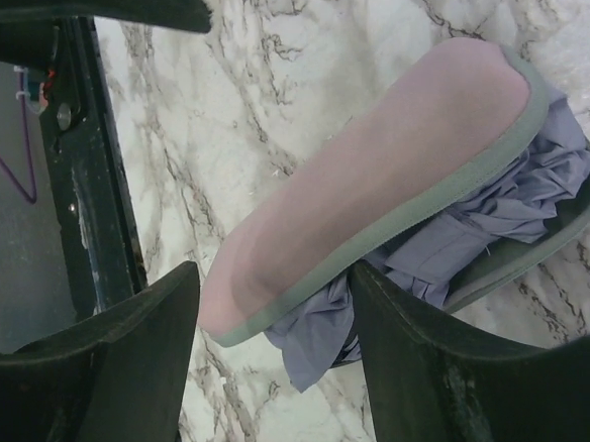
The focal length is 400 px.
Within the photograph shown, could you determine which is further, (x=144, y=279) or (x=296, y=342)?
(x=144, y=279)

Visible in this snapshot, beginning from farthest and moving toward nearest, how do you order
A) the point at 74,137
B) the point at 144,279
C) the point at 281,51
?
1. the point at 74,137
2. the point at 144,279
3. the point at 281,51

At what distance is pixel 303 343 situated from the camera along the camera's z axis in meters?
0.165

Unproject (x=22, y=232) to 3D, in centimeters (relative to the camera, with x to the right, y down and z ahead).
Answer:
(-37.1, 1.6, 53.1)

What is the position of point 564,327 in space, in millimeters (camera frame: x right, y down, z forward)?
(116, 46, 171)

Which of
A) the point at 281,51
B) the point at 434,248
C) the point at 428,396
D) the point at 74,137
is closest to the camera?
the point at 428,396

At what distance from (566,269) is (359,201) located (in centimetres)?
10.5

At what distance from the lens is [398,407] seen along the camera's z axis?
0.081 meters

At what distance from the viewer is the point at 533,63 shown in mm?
172

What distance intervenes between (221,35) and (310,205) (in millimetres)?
200

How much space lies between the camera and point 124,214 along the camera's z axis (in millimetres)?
388

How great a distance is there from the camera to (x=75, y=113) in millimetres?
415

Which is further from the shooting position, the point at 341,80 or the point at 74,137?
the point at 74,137

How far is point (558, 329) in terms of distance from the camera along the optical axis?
17.2cm

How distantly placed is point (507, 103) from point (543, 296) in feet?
0.344

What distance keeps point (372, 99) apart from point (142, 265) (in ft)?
0.869

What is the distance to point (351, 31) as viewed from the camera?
0.734 feet

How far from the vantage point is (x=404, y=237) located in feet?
0.509

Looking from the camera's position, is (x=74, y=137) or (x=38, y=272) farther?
(x=38, y=272)

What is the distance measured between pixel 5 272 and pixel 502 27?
2.238ft

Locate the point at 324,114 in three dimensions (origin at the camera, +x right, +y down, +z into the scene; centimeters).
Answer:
(1.8, -6.4, 23.8)

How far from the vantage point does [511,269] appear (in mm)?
159

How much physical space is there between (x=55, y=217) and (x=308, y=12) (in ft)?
1.284
